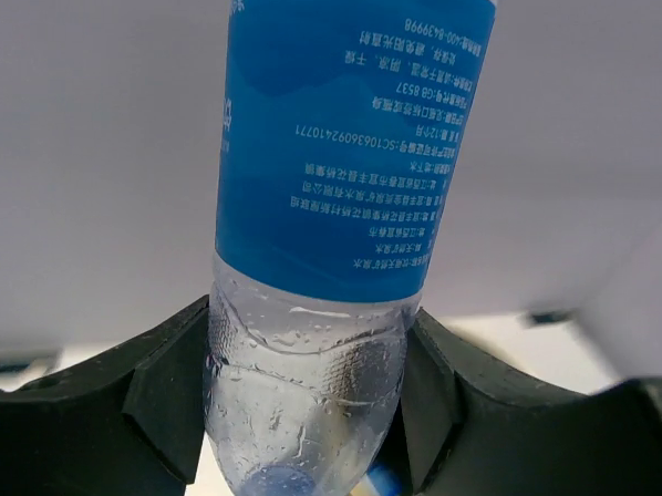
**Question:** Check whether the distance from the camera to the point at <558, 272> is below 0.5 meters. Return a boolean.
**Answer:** false

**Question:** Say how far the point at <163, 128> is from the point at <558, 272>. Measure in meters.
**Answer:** 0.798 meters

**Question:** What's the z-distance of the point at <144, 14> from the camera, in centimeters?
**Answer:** 37.1 centimeters

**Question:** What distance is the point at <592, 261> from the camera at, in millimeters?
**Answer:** 905 millimeters

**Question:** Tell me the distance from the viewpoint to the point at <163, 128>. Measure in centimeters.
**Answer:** 43.9 centimeters

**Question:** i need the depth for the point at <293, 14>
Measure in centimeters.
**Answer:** 8.6 centimeters

